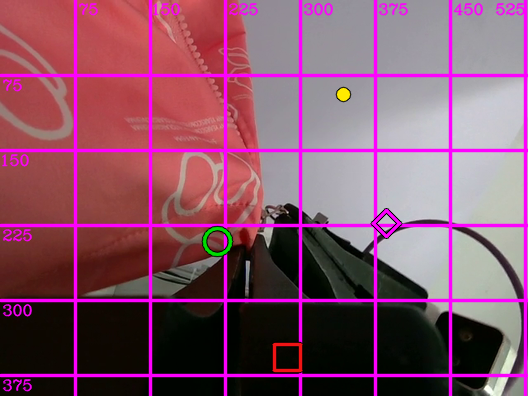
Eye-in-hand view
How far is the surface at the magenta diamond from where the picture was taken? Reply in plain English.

Somewhere near 849 millimetres.

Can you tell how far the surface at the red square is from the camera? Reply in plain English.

Roughly 30 millimetres from the viewpoint.

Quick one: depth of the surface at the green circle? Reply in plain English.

Somewhere near 131 millimetres.

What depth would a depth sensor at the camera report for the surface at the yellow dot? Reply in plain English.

That's 743 millimetres.

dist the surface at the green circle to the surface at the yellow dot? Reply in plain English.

Looks like 696 millimetres.

